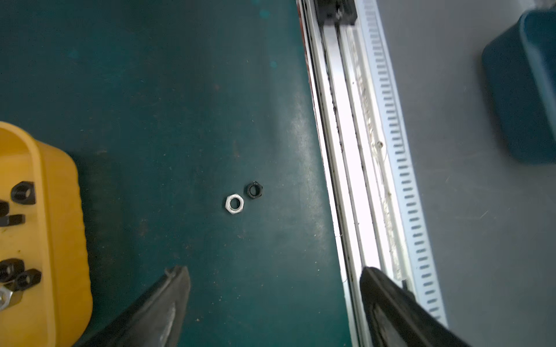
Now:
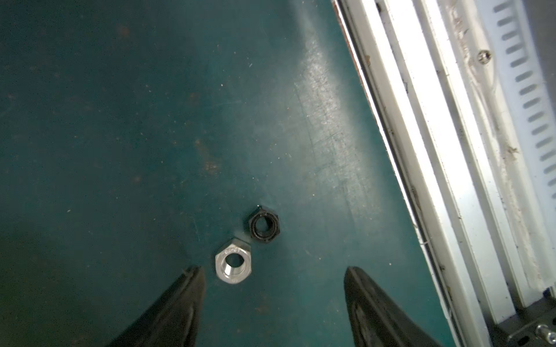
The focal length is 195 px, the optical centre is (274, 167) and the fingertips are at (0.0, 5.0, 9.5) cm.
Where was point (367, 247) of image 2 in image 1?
[304, 222]
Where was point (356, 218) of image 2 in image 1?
[301, 204]
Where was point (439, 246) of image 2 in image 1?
[346, 238]
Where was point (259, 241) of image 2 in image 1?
[250, 198]
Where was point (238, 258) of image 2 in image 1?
[237, 202]
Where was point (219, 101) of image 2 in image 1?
[249, 127]
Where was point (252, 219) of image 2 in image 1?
[249, 186]
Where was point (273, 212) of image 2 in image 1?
[260, 185]
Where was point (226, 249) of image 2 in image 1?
[233, 194]
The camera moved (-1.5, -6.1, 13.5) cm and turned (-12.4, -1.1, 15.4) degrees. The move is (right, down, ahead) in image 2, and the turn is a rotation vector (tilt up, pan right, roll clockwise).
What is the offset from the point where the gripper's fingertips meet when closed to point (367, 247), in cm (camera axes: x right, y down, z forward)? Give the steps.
In image 1: (304, 222)
Lens distortion: small
With the camera's turn undone = (304, 222) rotated by (12.4, 1.1, -15.4) degrees = (314, 169)
Shift in y = 169 - 247 = -78 px
Pixels from centre = 169 - 167 = 2 px
Depth = (focal length × move down - pixels from centre × move ahead) / shift = (195 × (-6.1) - 2 × 13.5) / (-78) = (-1189.5 - 27) / (-78) = -1216.5 / (-78) = 15.6 cm
Right of the camera ≈ 7.4 cm
Down from the camera ≈ 6.0 cm
Offset = (right, down, depth) - fingertips = (7.4, 6.0, 15.6) - (0.0, 5.0, 9.5) = (7.4, 1.0, 6.1) cm
Between the fingers? no
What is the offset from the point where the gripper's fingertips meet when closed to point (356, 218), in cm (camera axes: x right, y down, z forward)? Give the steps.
In image 1: (301, 204)
Lens distortion: small
With the camera's turn undone = (301, 204) rotated by (12.4, 1.1, -15.4) degrees = (308, 153)
Shift in y = 153 - 218 = -65 px
Pixels from centre = 153 - 167 = -14 px
Depth = (focal length × move down - pixels from centre × move ahead) / shift = (195 × (-6.1) - (-14) × 13.5) / (-65) = (-1189.5 - (-189)) / (-65) = -1000.5 / (-65) = 15.4 cm
Right of the camera ≈ 6.4 cm
Down from the camera ≈ 3.8 cm
Offset = (right, down, depth) - fingertips = (6.4, 3.8, 15.4) - (0.0, 5.0, 9.5) = (6.4, -1.2, 5.9) cm
Between the fingers? no
